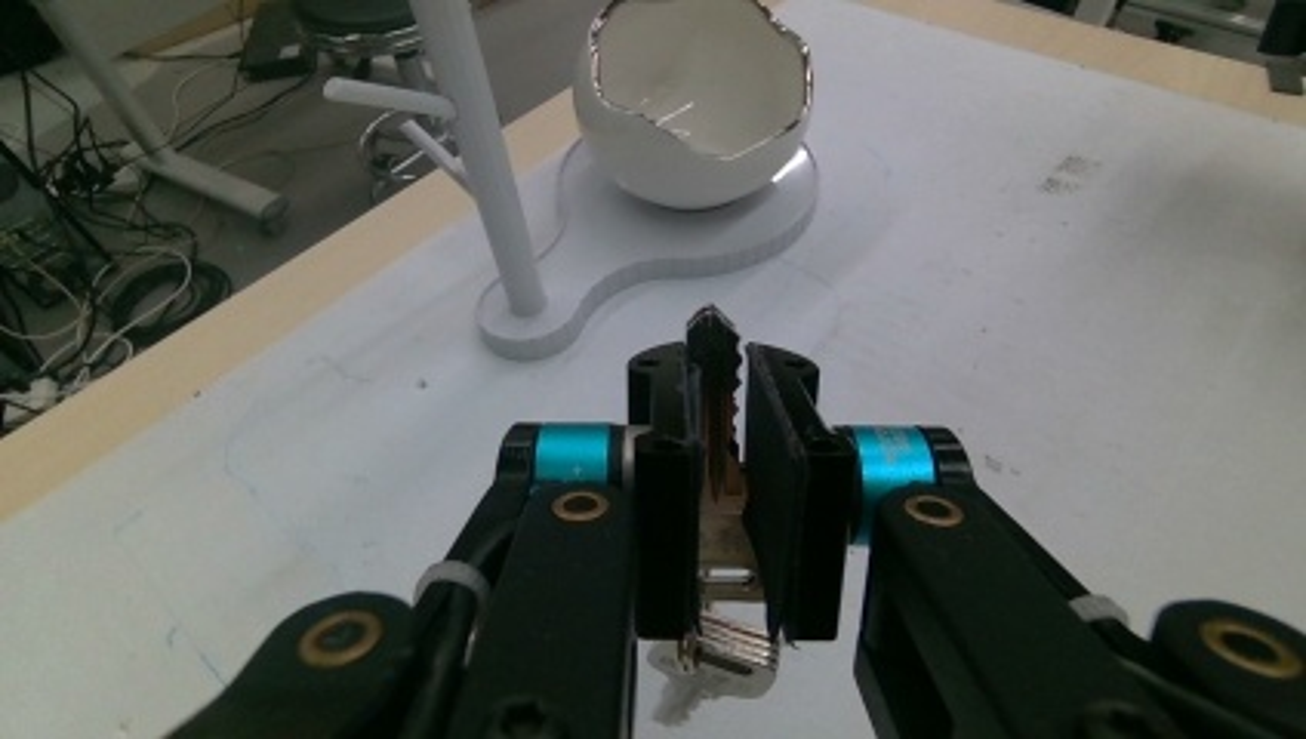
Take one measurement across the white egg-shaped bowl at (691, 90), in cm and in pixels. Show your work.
True size: about 12.7 cm
Opposite edges: (577, 104), (808, 104)
Size in pixels = 808 - 577 = 231 px
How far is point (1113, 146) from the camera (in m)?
0.447
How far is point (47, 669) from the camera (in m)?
0.270
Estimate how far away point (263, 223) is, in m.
1.415
